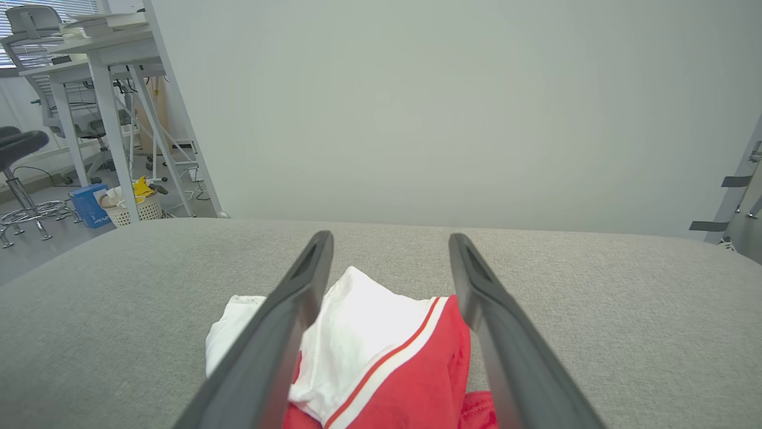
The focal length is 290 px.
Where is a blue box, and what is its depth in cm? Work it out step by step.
Position in the image: (93, 215)
Endpoints: (86, 186), (99, 226)
Span in the image = sqrt((99 - 86)^2 + (226 - 186)^2) = 42 px
Real span: about 20.8 cm
Distance = focal length * real span / span in the image = 290 * 20.8 / 42 = 143.6 cm
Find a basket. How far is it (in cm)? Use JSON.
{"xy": [149, 207], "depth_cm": 136.8}
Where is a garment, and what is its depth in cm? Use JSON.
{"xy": [382, 374], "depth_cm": 17.6}
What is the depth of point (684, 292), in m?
0.287
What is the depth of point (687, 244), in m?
0.380
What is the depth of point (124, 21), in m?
0.729
